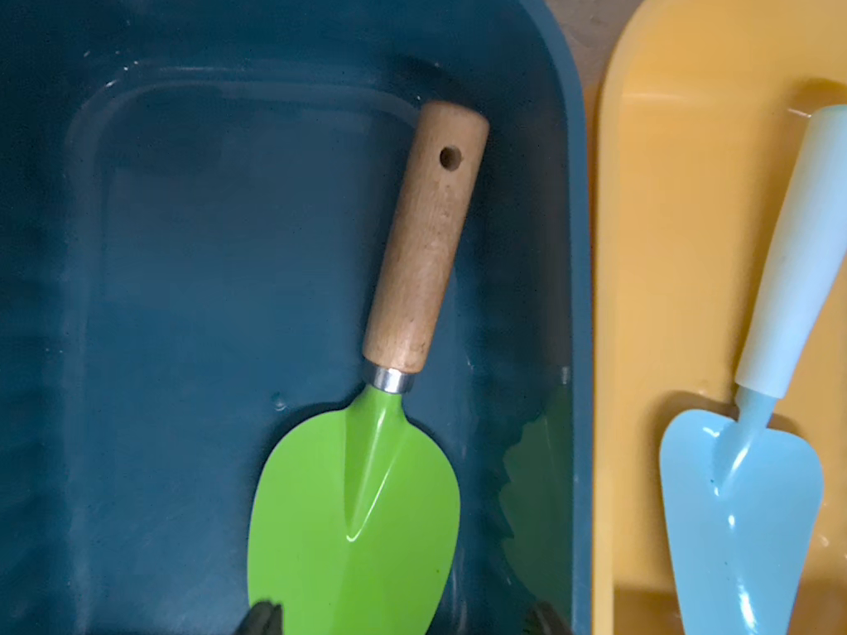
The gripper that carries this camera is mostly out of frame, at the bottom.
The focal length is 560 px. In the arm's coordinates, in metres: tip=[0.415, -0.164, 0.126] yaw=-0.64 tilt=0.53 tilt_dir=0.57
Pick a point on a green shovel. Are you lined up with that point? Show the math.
Green shovel: pixel (354, 507)
Going straight down, the gripper lands at: (358, 483)
Error right in the image ≈ -0.001 m
Error up in the image ≈ -0.007 m
Image right, in the arm's axes = (cos(yaw), sin(yaw)) = (cos(-0.64), sin(-0.64)) = (0.802, -0.597)
Image up, in the arm's axes = (-sin(yaw), cos(yaw)) = (0.597, 0.802)
Move = error right × image right + error up × image up = -0.001 × (0.802, -0.597) + (-0.007) × (0.597, 0.802) = (-0.005, -0.005) m
New position = tip + move = (0.415, -0.164) + (-0.005, -0.005) = (0.410, -0.169) m
Distance to move = √((-0.005)² + (-0.005)²) = 0.007 m
Lined up (within 0.02 m)? 0.007 < 0.02, so yes
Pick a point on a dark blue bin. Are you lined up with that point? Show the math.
Dark blue bin: pixel (161, 62)
Going straight down, the gripper lands at: (358, 483)
Error right in the image ≈ -0.063 m
Error up in the image ≈ 0.129 m
Image right, in the arm's axes = (cos(yaw), sin(yaw)) = (cos(-0.64), sin(-0.64)) = (0.802, -0.597)
Image up, in the arm's axes = (-sin(yaw), cos(yaw)) = (0.597, 0.802)
Move = error right × image right + error up × image up = -0.063 × (0.802, -0.597) + 0.129 × (0.597, 0.802) = (0.026, 0.141) m
New position = tip + move = (0.415, -0.164) + (0.026, 0.141) = (0.441, -0.023) m
Distance to move = √(0.026² + 0.141²) = 0.143 m
Lined up (within 0.02 m)? 0.143 ≥ 0.02, so no
